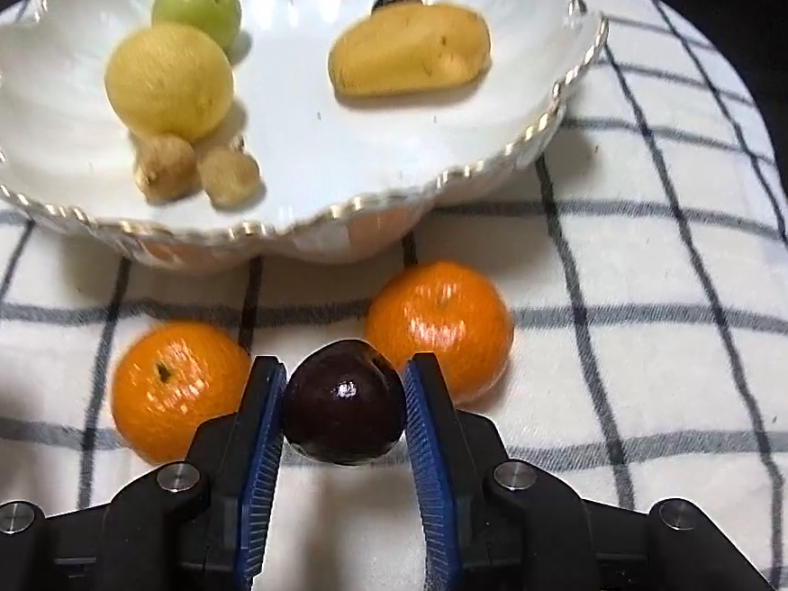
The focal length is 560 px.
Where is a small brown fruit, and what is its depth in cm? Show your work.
Pixel: (166, 168)
Edge pixels: (157, 136), (173, 200)
Size in the image = √((173 - 157)² + (200 - 136)²) = 66 px
Real size ≈ 2.7 cm
Distance = focal length · real size / size in the image = 560 · 2.7 / 66 = 22.9 cm
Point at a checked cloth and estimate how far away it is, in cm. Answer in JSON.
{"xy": [682, 355], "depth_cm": 17.3}
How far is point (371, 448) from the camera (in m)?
0.110
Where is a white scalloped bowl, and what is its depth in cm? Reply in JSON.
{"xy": [351, 177], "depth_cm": 23.0}
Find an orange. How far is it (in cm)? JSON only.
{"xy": [186, 371], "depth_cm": 15.0}
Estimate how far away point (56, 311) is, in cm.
20.8
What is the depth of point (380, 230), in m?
0.158
